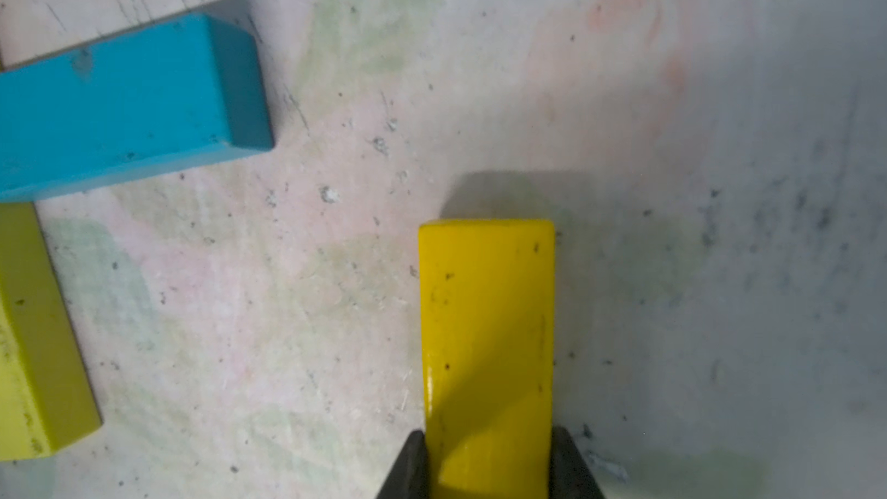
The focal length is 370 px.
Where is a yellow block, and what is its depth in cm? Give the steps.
Position in the image: (487, 261)
Edge pixels: (424, 385), (551, 385)
Size in pixels = 551 - 424 = 127 px
True size: about 2.8 cm
Depth = focal length * true size / size in pixels = 370 * 2.8 / 127 = 8.2 cm
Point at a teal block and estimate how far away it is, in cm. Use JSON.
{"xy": [144, 104], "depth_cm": 9.3}
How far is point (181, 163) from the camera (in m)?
0.10
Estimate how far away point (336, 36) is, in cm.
9.7
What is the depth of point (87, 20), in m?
0.11
